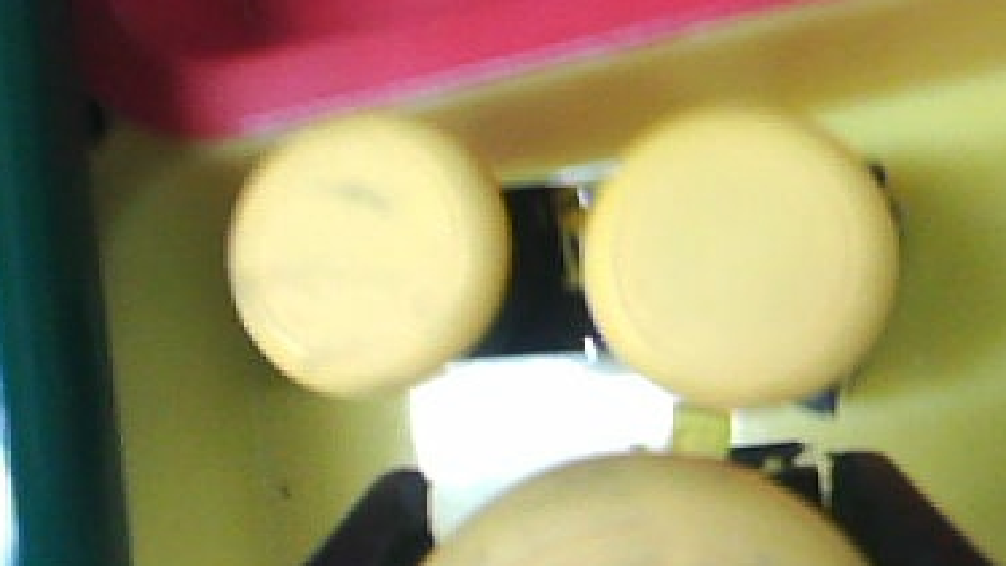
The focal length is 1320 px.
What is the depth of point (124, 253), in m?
0.23
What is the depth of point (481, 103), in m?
0.23
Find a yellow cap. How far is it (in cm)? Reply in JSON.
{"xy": [371, 237], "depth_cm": 17.3}
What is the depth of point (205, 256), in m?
0.24
